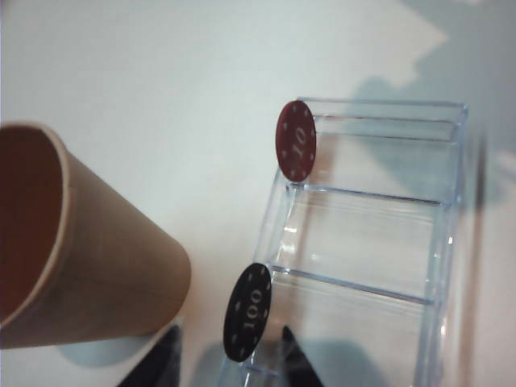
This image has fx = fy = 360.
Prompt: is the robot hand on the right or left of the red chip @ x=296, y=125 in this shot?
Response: left

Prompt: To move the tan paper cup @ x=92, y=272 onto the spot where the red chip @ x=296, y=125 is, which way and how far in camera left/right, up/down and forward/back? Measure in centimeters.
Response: 6.8 to the right, then 5.6 up, then 5.6 forward

